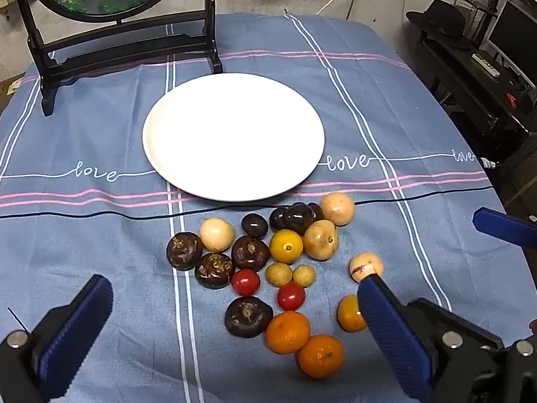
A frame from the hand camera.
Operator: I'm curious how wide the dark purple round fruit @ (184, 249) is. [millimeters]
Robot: 41 millimeters
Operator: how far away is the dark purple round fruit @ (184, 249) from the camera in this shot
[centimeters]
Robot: 32.2 centimeters
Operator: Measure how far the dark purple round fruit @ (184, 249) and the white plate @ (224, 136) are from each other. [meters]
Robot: 0.192 meters
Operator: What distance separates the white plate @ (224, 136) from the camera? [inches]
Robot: 17.4 inches
